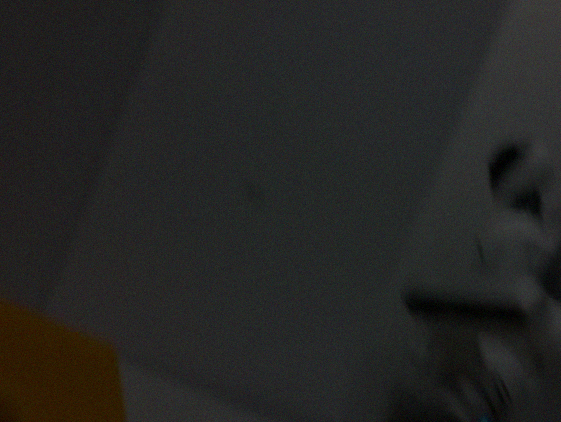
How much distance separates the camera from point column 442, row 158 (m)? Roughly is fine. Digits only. 0.8
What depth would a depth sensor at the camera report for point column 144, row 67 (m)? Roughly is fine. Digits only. 0.8
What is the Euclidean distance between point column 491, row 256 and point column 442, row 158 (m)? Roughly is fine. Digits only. 1.4
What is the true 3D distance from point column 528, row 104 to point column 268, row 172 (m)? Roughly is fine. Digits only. 2.1
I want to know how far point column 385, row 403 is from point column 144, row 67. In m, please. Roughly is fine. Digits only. 2.2
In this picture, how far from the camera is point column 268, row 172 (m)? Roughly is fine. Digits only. 0.8
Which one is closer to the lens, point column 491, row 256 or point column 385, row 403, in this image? point column 491, row 256
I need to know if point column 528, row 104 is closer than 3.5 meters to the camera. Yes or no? yes
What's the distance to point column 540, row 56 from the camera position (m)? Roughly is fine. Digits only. 2.6
